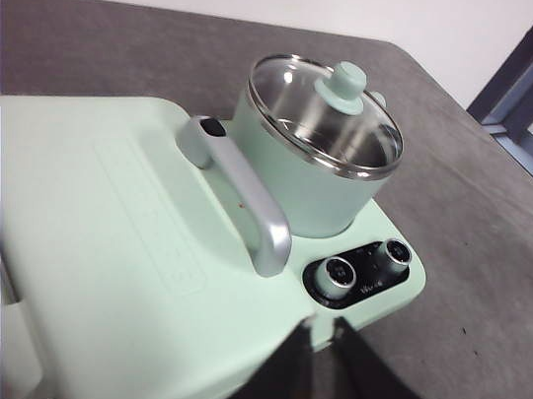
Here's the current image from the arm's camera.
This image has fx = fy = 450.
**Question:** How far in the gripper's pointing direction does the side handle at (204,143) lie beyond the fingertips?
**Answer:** 22.9 centimeters

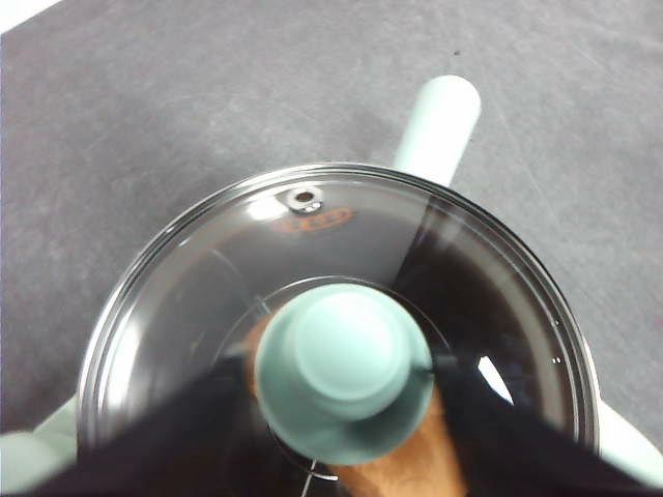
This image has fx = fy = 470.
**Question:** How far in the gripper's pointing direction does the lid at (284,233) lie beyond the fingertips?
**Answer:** 6.6 centimeters

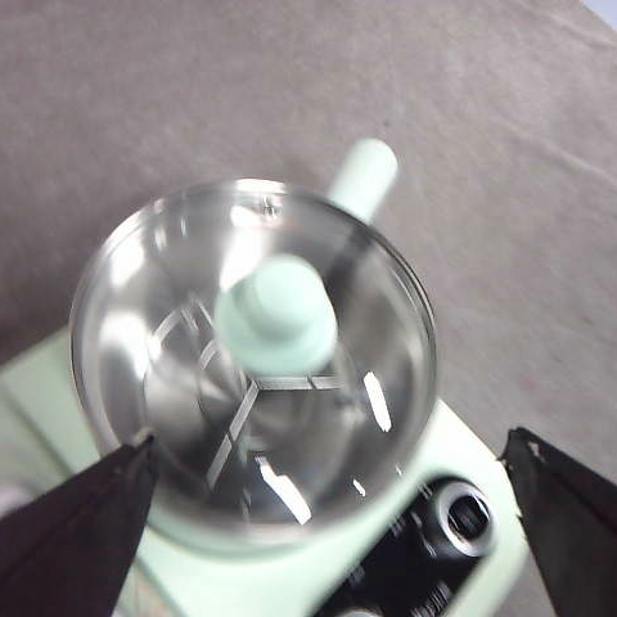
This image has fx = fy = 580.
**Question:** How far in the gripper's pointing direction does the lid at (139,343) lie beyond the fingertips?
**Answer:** 12.2 centimeters

